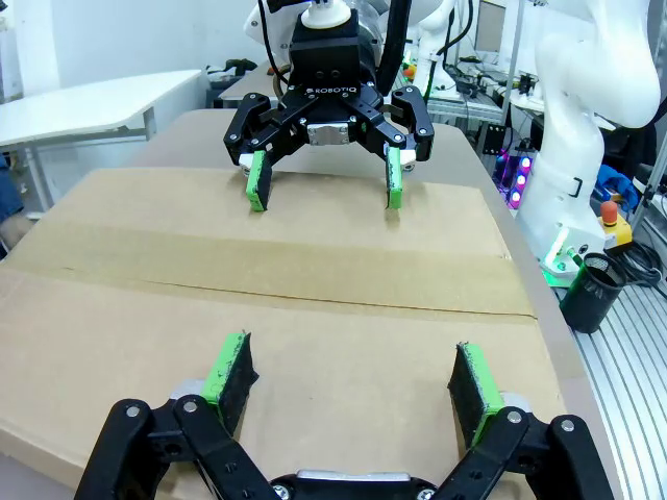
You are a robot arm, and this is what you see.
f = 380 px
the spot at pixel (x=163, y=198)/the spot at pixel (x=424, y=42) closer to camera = spot at pixel (x=163, y=198)
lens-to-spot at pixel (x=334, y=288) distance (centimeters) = 19
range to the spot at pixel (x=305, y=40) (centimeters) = 25
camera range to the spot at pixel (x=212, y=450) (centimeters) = 8
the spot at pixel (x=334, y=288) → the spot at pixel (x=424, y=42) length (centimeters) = 157
